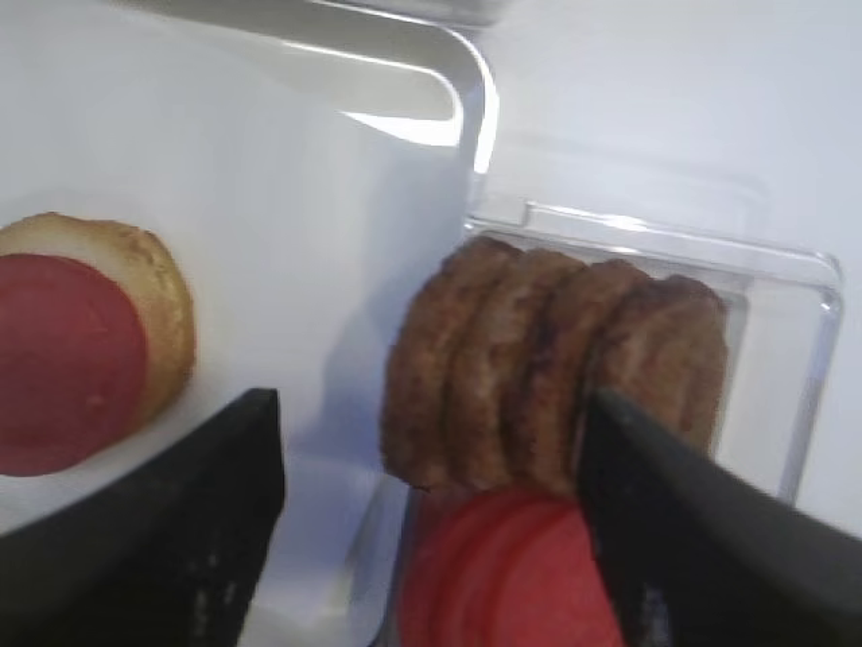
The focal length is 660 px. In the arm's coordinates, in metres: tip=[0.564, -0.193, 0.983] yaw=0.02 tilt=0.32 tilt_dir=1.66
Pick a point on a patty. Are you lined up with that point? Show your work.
Patty: pixel (447, 302)
Going straight down, the gripper lands at: (436, 373)
Gap right in the image: about 0.003 m
Gap up in the image: about 0.020 m
Image right, in the arm's axes = (cos(yaw), sin(yaw)) = (cos(0.02), sin(0.02)) = (1.000, 0.020)
Image up, in the arm's axes = (-sin(yaw), cos(yaw)) = (-0.020, 1.000)
Move = gap right * image right + gap up * image up = 0.003 * (1.000, 0.020) + 0.020 * (-0.020, 1.000) = (0.003, 0.020) m
Goal = tip + move = (0.564, -0.193) + (0.003, 0.020) = (0.567, -0.173) m
Length of the move = sqrt(0.003^2 + 0.020^2) = 0.02022 m
Lined up (within 0.02 m)? 0.02022 >= 0.02, so no
